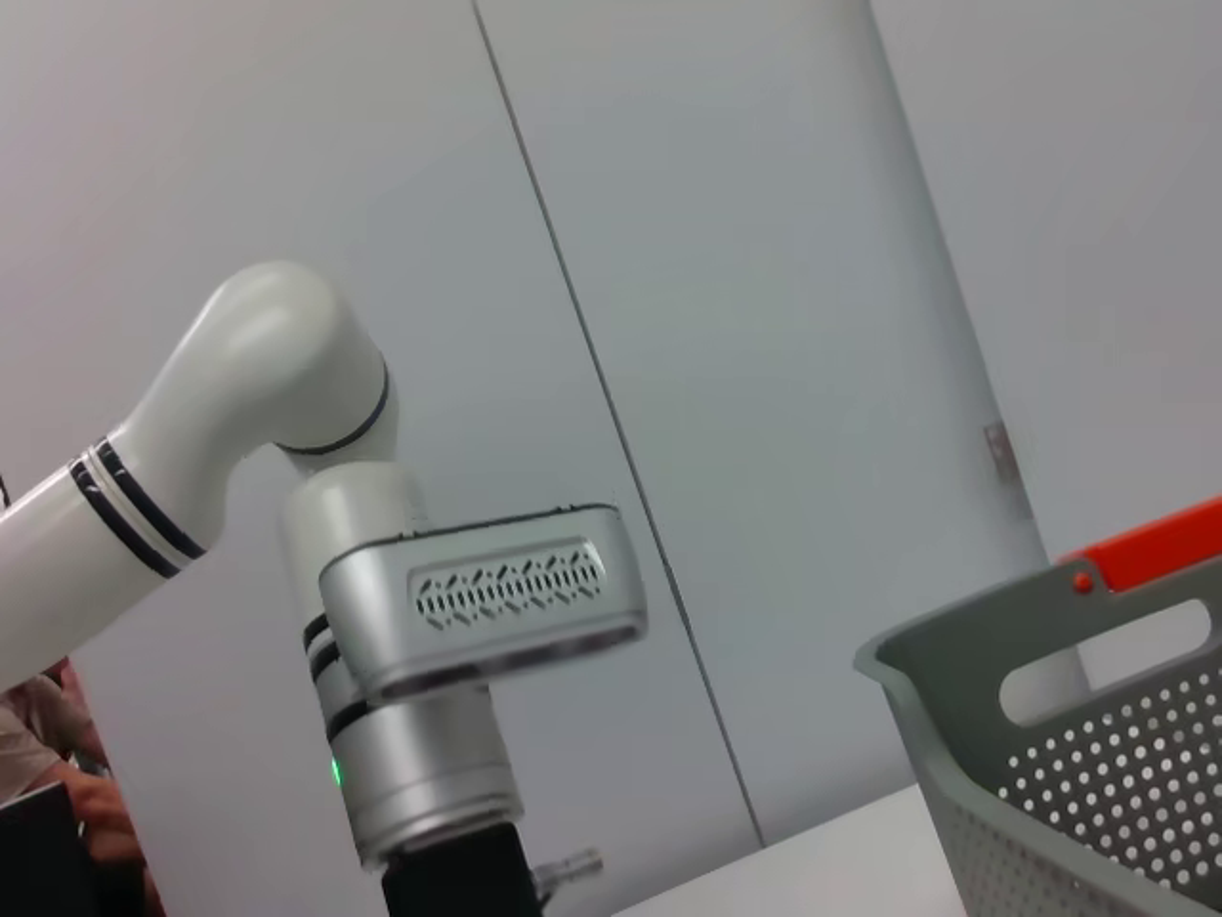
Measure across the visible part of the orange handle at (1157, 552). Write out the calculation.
True size ~ 2.3 cm
Opposite edges: (1147, 526), (1165, 574)
Size in pixels = sqrt((1165 - 1147)**2 + (574 - 526)**2) = 51 px
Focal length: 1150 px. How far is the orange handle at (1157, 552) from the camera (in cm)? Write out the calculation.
Depth = focal length * true size / size in pixels = 1150 * 2.3 / 51 = 51.9 cm
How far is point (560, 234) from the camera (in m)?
0.795
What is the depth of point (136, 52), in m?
0.749
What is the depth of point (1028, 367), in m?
0.792
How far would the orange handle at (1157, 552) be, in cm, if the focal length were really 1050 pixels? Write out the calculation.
Depth = focal length * true size / size in pixels = 1050 * 2.3 / 51 = 47.4 cm
